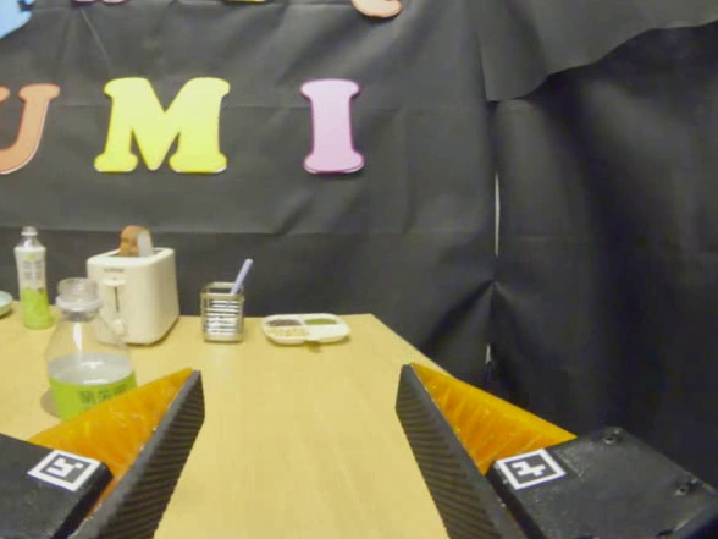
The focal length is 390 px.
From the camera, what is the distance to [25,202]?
703 millimetres

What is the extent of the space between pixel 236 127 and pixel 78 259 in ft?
1.797

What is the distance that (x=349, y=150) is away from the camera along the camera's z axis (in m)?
0.943

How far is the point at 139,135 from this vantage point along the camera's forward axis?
797 mm

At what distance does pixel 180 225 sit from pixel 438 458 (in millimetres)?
890

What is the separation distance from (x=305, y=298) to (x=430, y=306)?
0.318 metres

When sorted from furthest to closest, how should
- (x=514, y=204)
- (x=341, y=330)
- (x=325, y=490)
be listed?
1. (x=514, y=204)
2. (x=341, y=330)
3. (x=325, y=490)

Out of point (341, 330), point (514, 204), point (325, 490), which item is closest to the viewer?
point (325, 490)

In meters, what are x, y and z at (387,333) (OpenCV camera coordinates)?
(0.061, 0.150, 0.801)

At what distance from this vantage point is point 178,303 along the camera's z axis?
2.842ft

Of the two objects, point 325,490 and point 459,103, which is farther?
point 459,103

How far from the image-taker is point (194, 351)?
620 millimetres

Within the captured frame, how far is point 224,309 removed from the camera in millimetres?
689

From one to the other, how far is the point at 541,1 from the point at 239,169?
0.901 m

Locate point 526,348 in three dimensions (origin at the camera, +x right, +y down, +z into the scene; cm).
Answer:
(42.9, 24.2, 92.0)

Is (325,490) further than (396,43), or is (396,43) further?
(396,43)

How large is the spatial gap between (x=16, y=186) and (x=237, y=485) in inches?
38.09

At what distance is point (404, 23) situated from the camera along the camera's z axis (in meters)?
0.917

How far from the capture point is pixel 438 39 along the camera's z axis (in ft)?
3.037

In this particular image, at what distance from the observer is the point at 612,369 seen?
0.660 meters

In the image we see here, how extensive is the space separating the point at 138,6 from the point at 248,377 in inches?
43.63

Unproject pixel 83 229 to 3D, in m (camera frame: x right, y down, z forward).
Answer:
(-0.655, -0.089, 0.773)

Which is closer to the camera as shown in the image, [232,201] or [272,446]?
[272,446]
